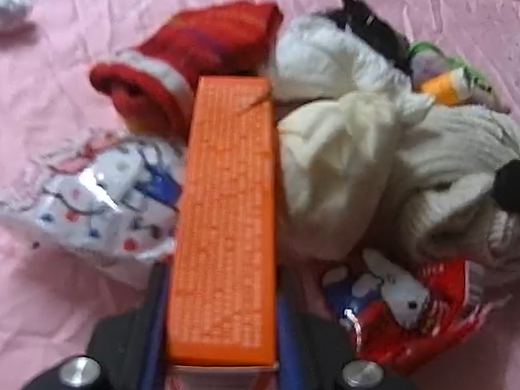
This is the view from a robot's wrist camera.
> What camera-frame translation would place the red knitted garment at (188,61) exactly where the red-and-white snack wrapper at (404,308) is (left/right, up/down, forward/back)? Use centimetres. Use signs: + is right and down and forward.
+6.8, +8.0, -2.7
> Which way across the photo must the crinkled white printed wrapper at (92,204) be dragged so that it reaches the red-and-white snack wrapper at (404,308)? Answer right or left.
right
> Direction check: does moving the long orange cardboard box at (224,221) to the red-and-white snack wrapper at (404,308) mean going left or right in the image?
right
> Is the long orange cardboard box at (224,221) less broad than 4 cm?
yes
